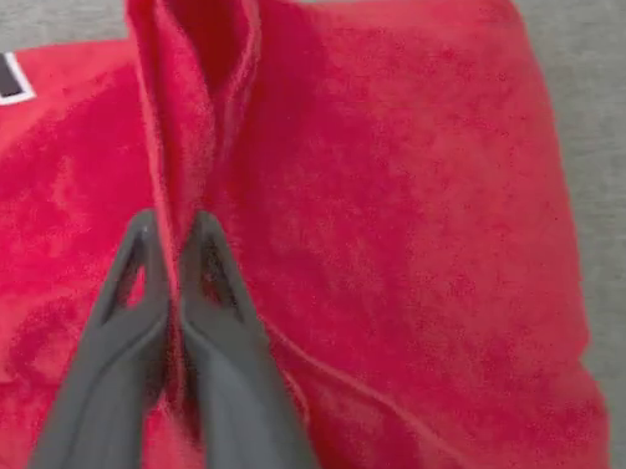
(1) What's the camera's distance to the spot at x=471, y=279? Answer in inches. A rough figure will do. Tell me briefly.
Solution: Close to 6 inches.
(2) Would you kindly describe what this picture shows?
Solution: Two dark gripper fingers are holding a raised fold of soft red fabric, which is spread over a grey surface.
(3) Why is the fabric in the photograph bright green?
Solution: The fabric is not green; it is red.
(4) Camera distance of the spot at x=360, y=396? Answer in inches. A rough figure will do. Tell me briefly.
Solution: That's 5 inches.
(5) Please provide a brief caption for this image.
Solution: Gripper pinching red fabric
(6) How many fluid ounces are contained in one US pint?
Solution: 16 US fluid ounces
